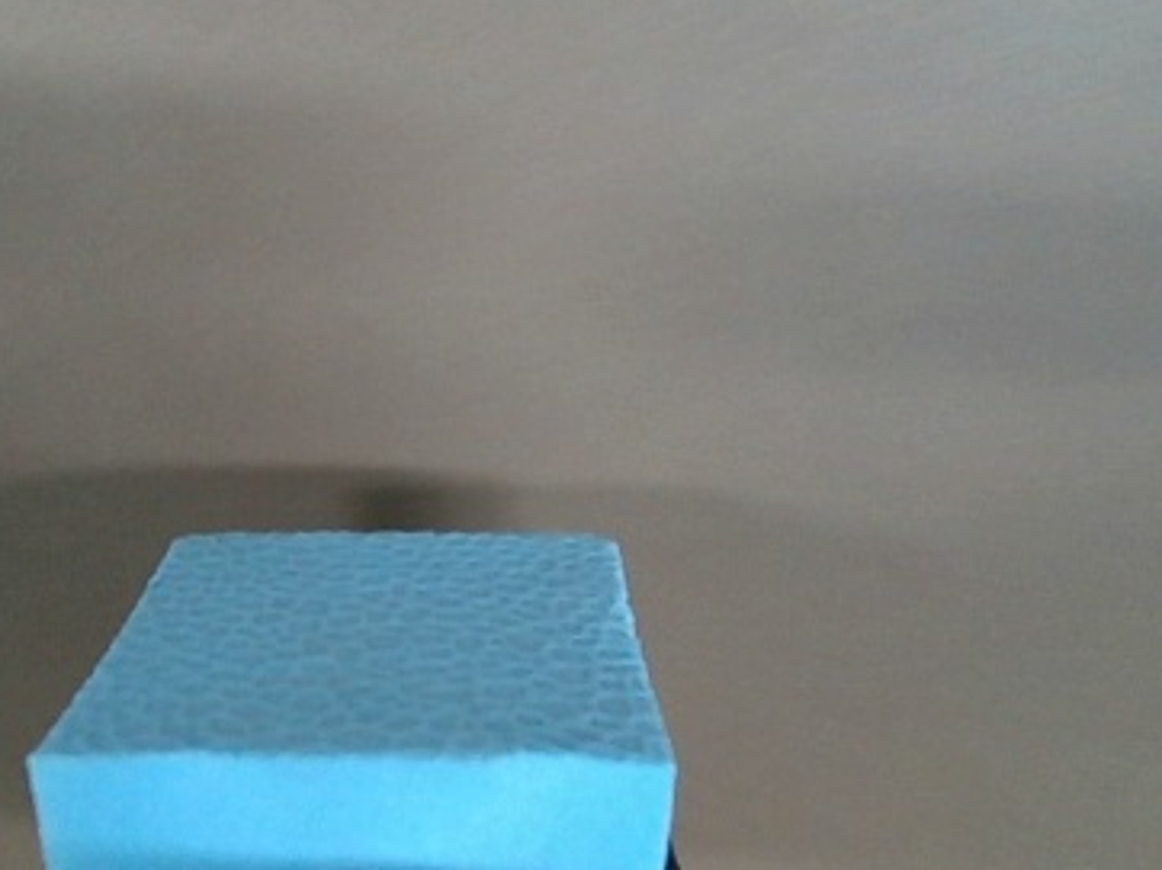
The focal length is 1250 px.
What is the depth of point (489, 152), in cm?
19.1
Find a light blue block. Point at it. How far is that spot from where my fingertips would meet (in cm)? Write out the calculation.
Where the fingertips would meet: at (382, 848), depth ≈ 16.4 cm
Light blue block: at (351, 784), depth ≈ 11.5 cm
Forward = object depth - fingertip depth = 11.5 - 16.4 = -4.9 cm
Right of the fingertips ≈ 0.0 cm
Down from the fingertips ≈ -2.4 cm
Total distance = √(forward² + right² + down²) = √((-4.9)² + 0.0² + (-2.4)²) = 5.5 cm
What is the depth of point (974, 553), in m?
0.209
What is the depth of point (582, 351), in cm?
20.0
